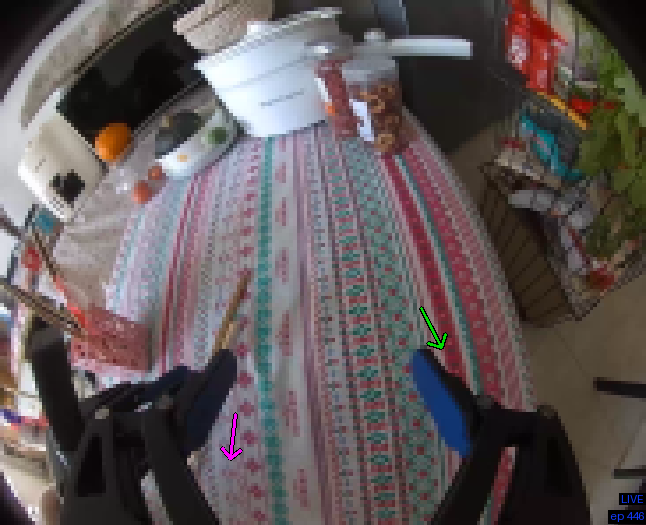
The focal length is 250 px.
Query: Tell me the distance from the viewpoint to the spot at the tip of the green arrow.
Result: 17.3 centimetres
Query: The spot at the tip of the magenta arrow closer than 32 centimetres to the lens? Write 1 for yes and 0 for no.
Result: 1
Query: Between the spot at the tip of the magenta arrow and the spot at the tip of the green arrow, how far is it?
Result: 21.5 centimetres
